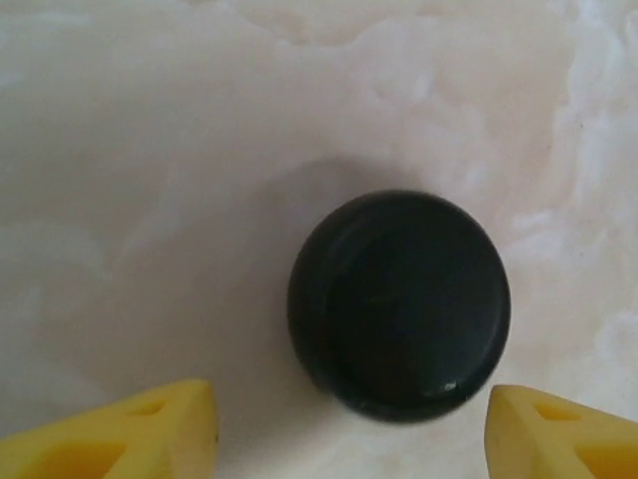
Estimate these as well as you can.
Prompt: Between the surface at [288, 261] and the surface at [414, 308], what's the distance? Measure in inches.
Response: approx 1.2 in

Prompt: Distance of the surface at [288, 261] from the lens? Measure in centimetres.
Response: About 12.4 cm.

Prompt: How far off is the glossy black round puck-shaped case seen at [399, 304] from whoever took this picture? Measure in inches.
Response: Depth: 4.3 in.

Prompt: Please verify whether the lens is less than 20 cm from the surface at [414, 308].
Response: Yes.

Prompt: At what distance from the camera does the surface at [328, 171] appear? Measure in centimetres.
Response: The surface at [328, 171] sits about 12.8 cm away.

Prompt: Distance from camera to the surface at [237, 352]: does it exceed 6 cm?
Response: Yes.

